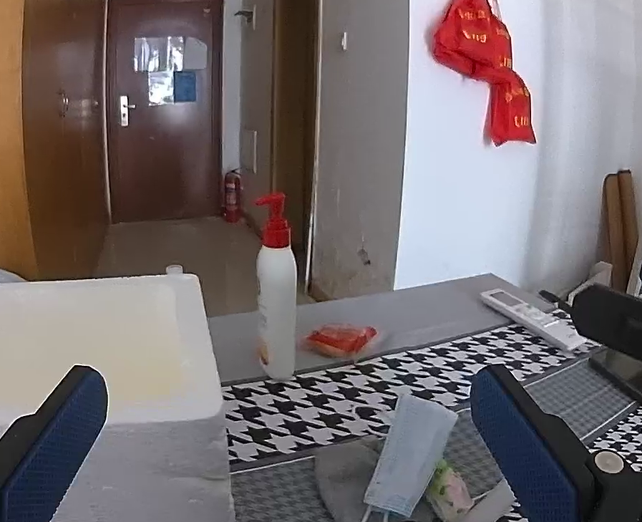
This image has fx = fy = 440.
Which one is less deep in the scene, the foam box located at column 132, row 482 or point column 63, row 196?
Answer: foam box located at column 132, row 482
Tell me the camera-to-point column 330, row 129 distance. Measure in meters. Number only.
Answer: 2.02
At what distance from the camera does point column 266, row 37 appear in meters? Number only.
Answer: 2.77
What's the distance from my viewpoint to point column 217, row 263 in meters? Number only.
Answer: 2.84
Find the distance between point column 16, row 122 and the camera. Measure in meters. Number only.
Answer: 1.06
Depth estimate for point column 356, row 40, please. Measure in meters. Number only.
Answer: 1.68
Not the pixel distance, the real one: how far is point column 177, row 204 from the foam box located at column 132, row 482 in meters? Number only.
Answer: 3.81
